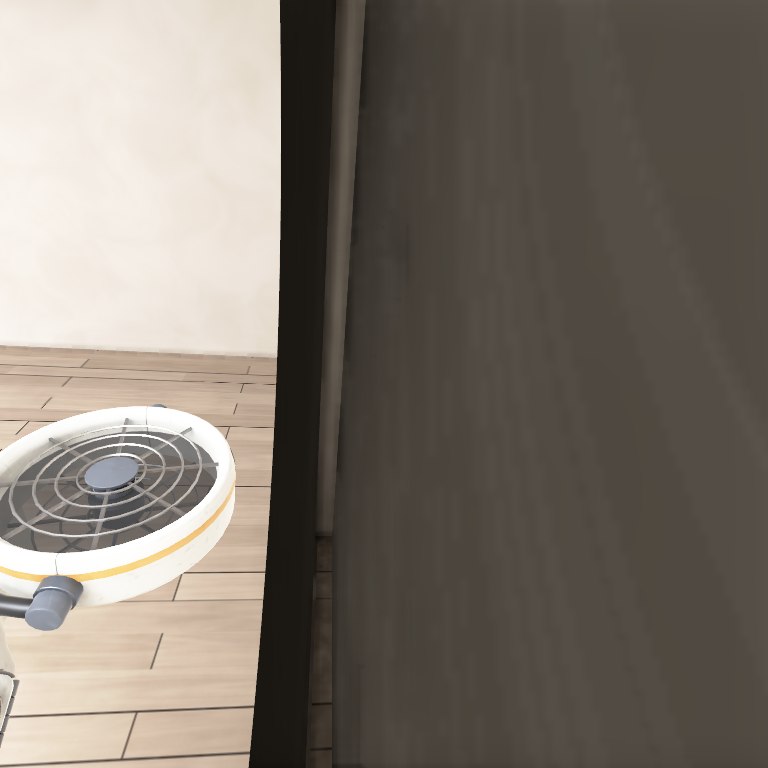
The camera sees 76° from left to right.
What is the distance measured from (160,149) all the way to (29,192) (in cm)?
79.4

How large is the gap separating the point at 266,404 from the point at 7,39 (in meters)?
2.224

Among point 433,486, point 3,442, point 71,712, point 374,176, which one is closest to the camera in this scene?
point 433,486

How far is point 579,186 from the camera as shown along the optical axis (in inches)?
5.33

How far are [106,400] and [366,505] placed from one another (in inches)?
101.46

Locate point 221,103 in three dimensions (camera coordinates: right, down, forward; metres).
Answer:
(-0.878, -1.516, 2.655)

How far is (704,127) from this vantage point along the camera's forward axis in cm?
9.1

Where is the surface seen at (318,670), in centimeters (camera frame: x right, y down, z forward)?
(-20.6, 90.1, 154.6)

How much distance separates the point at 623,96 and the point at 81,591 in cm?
59.4

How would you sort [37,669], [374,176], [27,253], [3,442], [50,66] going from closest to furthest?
[374,176] < [37,669] < [3,442] < [50,66] < [27,253]

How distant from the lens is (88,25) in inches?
96.22

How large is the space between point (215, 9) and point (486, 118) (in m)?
2.981

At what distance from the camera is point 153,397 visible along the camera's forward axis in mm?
2826

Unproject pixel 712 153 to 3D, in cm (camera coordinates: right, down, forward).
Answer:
(5.9, -4.2, 8.9)

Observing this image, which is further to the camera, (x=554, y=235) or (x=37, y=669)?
(x=37, y=669)

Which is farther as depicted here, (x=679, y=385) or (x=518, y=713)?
(x=518, y=713)

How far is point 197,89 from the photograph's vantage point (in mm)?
2615

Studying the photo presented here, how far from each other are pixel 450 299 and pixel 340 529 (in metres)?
1.204

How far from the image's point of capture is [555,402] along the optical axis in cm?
14.4

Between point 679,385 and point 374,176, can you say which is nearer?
point 679,385

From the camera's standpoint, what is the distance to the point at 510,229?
18.5 centimetres

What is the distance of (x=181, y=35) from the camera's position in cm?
249.7

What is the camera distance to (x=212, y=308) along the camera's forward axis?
320.3 cm
